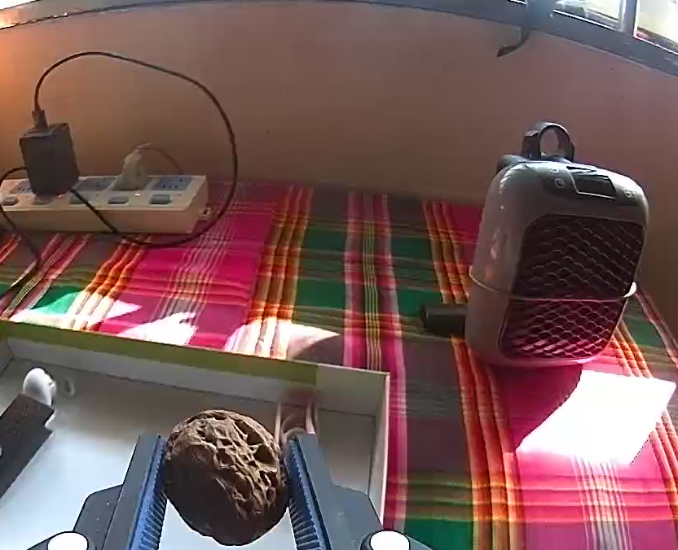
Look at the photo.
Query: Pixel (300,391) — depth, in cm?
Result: 25.9 cm
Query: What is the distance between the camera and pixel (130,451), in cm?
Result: 23.3 cm
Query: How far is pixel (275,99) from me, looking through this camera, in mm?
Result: 480 mm
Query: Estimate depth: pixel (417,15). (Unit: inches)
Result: 16.7 in
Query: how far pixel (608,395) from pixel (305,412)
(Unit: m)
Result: 0.217 m
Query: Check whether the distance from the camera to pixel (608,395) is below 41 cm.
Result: yes
